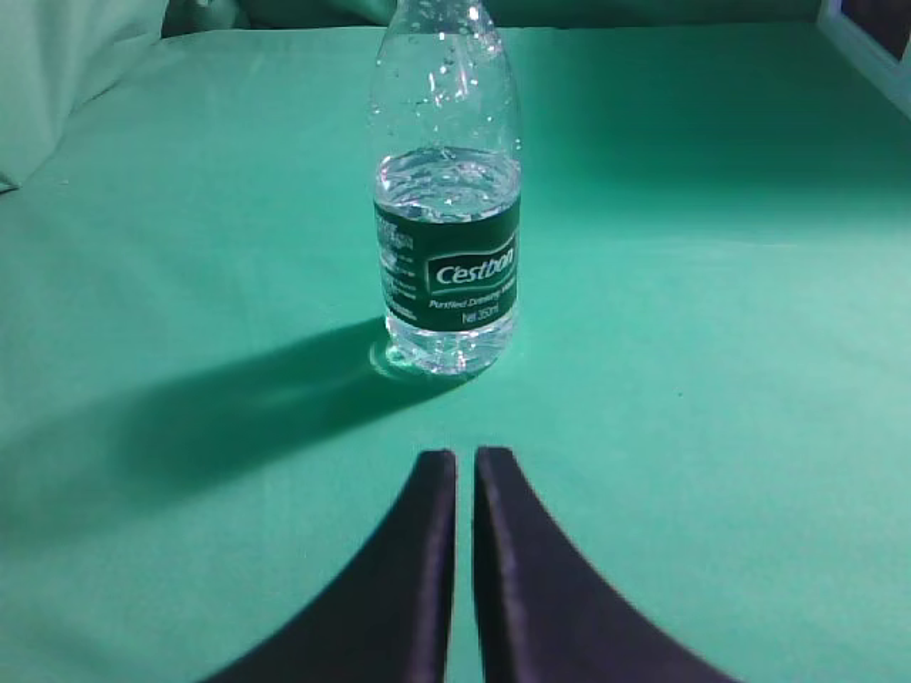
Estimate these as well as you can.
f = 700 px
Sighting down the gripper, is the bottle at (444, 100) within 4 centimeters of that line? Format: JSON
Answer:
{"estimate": false}
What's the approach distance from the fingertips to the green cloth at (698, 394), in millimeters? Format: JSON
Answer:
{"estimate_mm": 173}
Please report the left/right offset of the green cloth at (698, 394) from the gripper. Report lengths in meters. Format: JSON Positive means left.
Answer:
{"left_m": -0.102}
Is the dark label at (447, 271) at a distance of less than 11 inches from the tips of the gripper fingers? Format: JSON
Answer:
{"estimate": true}
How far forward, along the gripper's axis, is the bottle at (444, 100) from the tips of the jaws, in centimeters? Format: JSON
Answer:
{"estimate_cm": 16.1}
